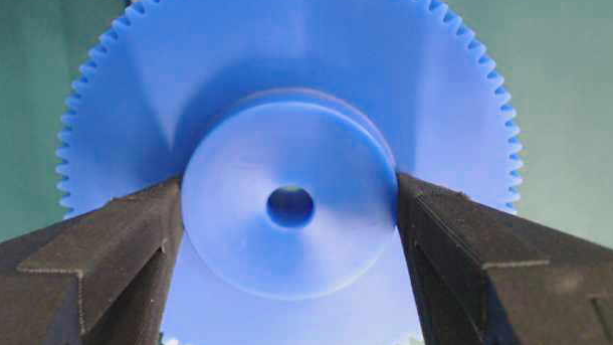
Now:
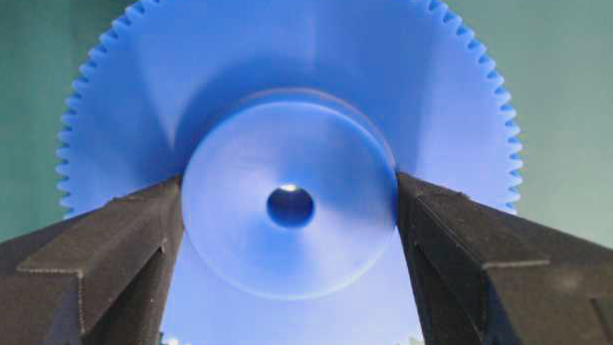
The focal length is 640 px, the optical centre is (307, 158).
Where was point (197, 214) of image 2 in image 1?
moved
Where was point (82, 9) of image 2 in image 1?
[72, 14]
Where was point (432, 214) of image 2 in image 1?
on the gripper
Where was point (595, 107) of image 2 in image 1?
[530, 82]
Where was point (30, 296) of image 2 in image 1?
on the gripper
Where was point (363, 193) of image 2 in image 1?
moved
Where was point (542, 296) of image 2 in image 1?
on the gripper
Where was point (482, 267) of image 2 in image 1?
on the gripper
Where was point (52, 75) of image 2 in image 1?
[48, 73]
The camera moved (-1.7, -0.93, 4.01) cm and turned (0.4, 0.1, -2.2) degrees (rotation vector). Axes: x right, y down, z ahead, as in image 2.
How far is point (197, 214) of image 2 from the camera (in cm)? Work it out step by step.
Match in image 1: it moved, so can't triangulate
Estimated depth: about 15.9 cm
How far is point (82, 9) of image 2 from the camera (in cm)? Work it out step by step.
Match in image 1: (72, 14)
Lens distortion: small
With the camera's turn undone = (72, 14) rotated by (-0.4, -0.1, 2.2) degrees = (77, 10)
Parallax in x = 77 - 82 = -5 px, too small to triangulate
Estimated depth: about 29.7 cm
